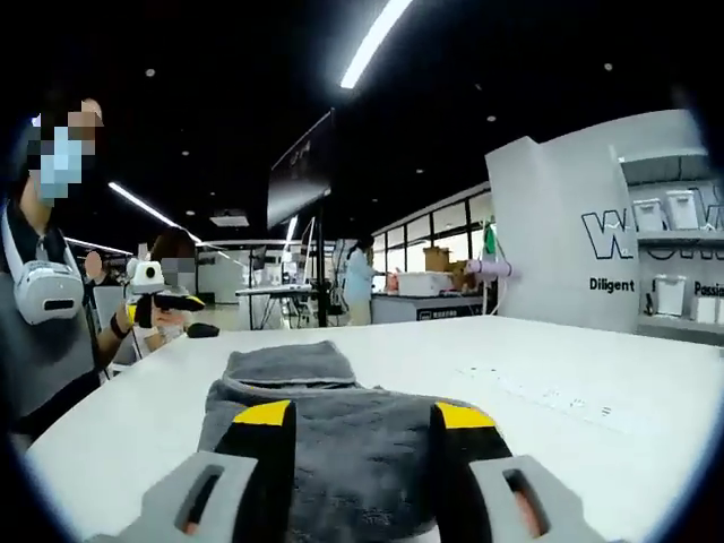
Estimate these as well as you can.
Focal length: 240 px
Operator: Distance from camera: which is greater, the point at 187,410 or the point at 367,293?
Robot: point at 367,293
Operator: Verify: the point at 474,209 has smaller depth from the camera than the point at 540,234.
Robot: nope
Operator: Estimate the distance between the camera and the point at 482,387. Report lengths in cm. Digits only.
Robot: 28
